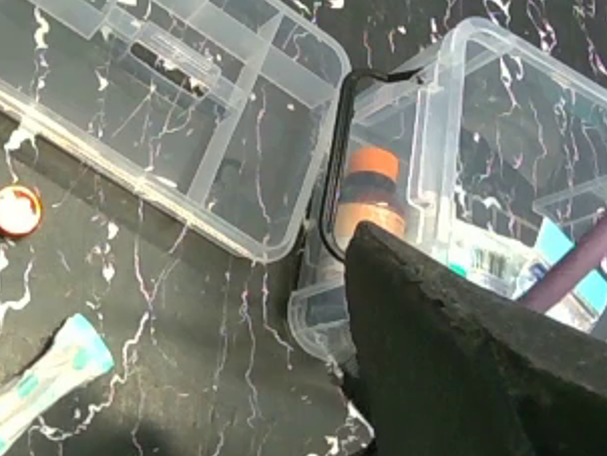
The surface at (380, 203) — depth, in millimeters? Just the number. 442
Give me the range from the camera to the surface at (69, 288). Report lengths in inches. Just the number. 14.9
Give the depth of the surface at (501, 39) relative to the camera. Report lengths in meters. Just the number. 0.417
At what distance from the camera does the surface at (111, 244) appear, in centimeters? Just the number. 39.6
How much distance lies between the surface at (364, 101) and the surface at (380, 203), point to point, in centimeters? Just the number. 6.4
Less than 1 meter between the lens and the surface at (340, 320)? yes
